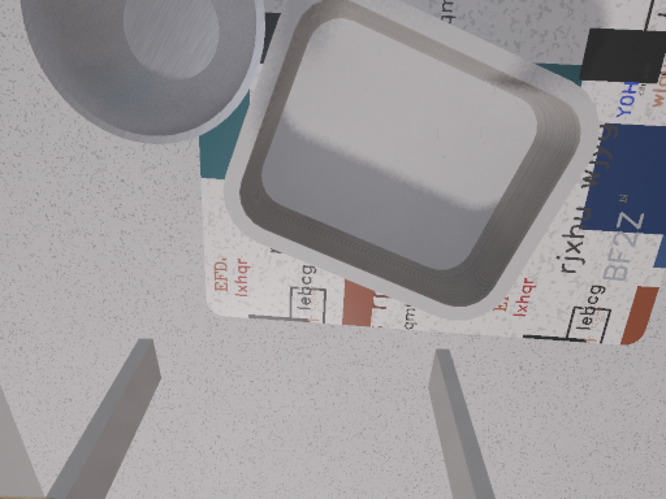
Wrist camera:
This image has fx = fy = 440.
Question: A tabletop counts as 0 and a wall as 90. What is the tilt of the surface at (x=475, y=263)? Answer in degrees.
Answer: 90

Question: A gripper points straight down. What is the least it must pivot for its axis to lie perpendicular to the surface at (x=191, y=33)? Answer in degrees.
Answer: 0

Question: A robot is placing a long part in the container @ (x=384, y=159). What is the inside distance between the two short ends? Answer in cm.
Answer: 12

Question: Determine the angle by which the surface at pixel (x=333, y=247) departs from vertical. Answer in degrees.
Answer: 0

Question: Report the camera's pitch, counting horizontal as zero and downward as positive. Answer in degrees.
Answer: 71

